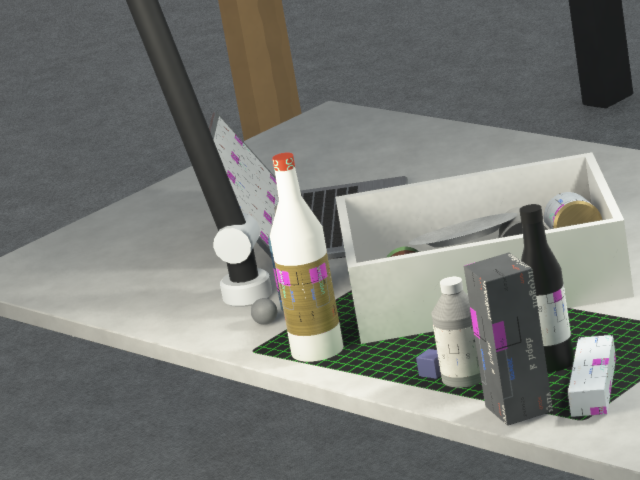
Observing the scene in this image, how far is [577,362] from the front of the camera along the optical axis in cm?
351.5

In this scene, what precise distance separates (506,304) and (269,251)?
30.80 inches

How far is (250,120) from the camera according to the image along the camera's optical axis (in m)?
5.631

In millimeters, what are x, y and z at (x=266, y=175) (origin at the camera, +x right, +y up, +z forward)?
(-89, 107, 4349)

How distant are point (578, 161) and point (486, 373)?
0.634 m

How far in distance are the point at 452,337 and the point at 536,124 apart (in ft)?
10.100

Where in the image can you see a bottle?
[455,336]

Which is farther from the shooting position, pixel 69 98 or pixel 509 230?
pixel 69 98

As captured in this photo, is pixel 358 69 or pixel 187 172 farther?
pixel 358 69

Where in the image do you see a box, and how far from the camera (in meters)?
[508, 338], 3.415 meters

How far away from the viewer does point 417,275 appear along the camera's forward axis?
375.0 cm

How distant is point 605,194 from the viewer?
3843 millimetres

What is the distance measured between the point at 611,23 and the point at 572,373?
3.196 meters

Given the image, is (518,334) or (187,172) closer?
(518,334)

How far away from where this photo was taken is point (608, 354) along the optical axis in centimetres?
352.2

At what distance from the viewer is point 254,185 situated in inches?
167.60

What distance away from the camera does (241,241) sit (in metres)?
3.950

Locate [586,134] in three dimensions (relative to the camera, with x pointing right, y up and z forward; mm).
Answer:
(658, 260, 6460)

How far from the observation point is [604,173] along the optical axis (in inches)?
167.97
